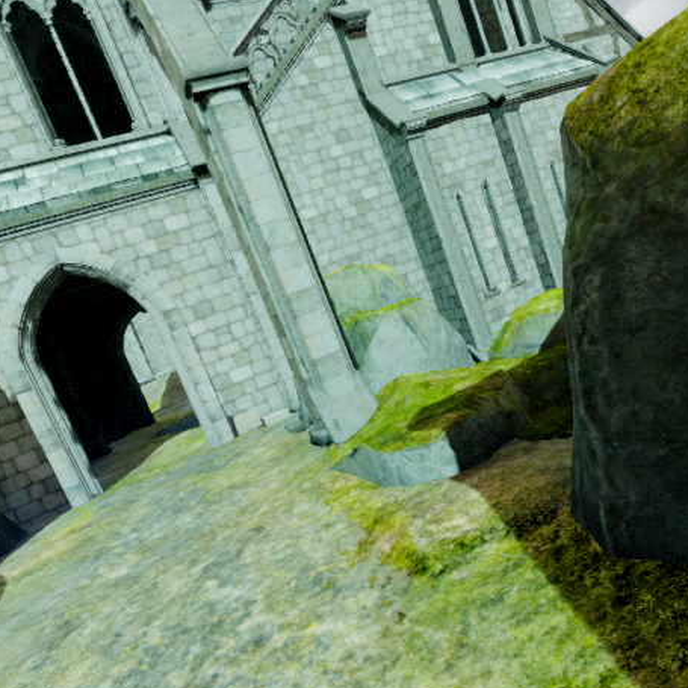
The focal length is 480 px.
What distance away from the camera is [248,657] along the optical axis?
337 cm

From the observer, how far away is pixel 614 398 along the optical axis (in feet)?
8.93

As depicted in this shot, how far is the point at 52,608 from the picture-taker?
564 centimetres

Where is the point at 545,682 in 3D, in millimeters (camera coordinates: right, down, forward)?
(987, 1655, 2241)

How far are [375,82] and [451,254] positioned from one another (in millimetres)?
5222

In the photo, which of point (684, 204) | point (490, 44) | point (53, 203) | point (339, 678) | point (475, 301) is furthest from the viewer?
point (490, 44)

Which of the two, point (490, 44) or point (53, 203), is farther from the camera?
point (490, 44)

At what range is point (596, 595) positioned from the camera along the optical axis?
2.62 m

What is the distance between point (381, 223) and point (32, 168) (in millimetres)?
8231

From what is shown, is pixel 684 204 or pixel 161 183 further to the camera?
pixel 161 183

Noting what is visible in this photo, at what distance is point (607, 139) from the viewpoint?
287cm

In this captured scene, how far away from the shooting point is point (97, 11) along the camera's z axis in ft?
37.4

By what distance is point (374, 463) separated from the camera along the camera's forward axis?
5.38m

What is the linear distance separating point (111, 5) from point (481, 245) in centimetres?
1051

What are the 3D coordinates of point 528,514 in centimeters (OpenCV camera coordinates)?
(146, 134, 365)

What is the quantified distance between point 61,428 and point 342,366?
6.66 metres

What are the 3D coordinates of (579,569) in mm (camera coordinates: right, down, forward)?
(1479, 1407, 2868)

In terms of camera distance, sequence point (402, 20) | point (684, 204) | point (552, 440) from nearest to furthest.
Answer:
point (684, 204)
point (552, 440)
point (402, 20)

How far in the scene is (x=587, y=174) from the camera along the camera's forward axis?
2.97 m

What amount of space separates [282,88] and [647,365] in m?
13.1

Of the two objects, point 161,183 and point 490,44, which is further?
point 490,44

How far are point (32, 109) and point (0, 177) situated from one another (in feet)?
5.39

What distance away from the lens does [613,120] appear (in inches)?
116
